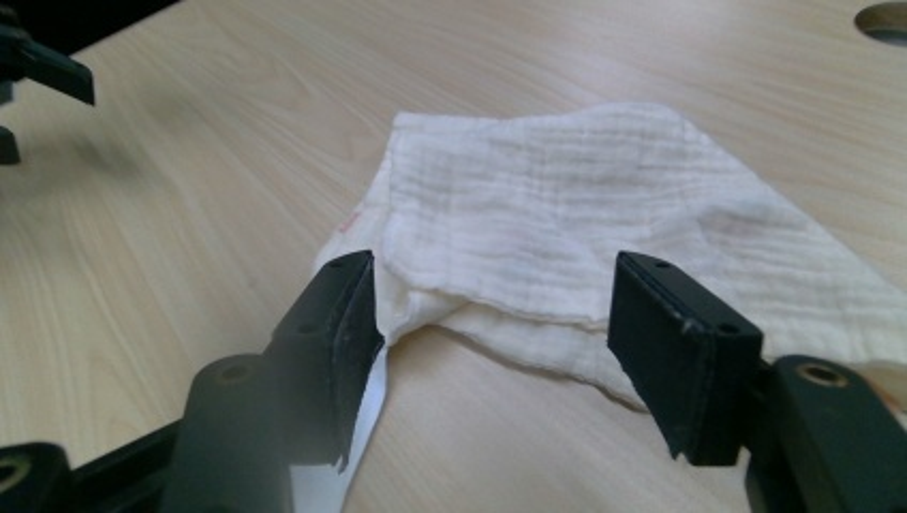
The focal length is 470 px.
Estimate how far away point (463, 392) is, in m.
0.181
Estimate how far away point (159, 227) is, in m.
0.274
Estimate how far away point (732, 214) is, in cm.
18.5
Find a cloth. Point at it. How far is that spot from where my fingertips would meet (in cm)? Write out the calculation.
Where the fingertips would meet: pixel (489, 283), depth ≈ 11.2 cm
Cloth: pixel (508, 201), depth ≈ 21.0 cm
Ahead = object depth − fingertip depth = 21.0 − 11.2 = 9.8 cm
Right of the fingertips ≈ 1.6 cm
Down from the fingertips ≈ -3.1 cm
Total distance = √(ahead² + right² + down²) = √(9.8² + 1.6² + (-3.1)²) = 10.4 cm
